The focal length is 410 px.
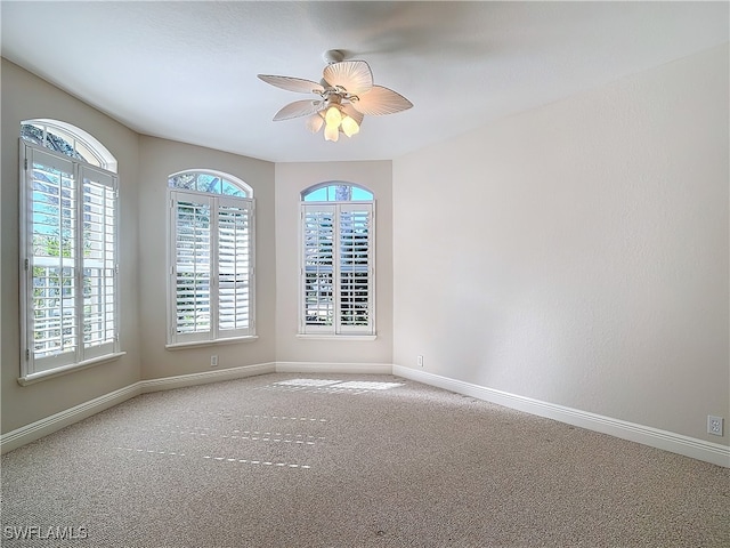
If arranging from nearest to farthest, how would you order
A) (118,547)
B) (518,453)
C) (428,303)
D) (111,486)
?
(118,547)
(111,486)
(518,453)
(428,303)

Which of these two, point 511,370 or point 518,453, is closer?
point 518,453

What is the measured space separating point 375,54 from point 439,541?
2.94 metres

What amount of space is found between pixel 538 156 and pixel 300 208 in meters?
2.99

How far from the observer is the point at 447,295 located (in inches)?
184

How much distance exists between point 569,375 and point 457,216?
195 cm

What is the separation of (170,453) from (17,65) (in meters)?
3.02

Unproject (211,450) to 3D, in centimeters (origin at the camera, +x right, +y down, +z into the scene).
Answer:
(-113, 130, 304)

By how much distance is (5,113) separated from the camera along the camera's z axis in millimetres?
2934

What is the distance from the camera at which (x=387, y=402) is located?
418cm

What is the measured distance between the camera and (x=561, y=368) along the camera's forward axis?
11.8 feet

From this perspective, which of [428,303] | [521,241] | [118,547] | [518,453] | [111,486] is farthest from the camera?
[428,303]

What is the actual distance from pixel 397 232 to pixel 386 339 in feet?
4.62

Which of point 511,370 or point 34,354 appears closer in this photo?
point 34,354

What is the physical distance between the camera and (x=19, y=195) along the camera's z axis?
9.98 ft

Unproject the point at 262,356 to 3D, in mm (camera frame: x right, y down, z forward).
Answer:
(-1337, 1083, 5395)

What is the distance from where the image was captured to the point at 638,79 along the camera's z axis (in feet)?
10.2

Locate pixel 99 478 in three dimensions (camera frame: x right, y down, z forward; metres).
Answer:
(-1.67, 1.29, 2.60)

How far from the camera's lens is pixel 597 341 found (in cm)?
338

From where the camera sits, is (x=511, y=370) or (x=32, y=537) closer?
(x=32, y=537)

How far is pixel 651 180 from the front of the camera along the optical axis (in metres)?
3.06

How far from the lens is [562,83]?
329cm

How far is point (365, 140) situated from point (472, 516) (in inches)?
148
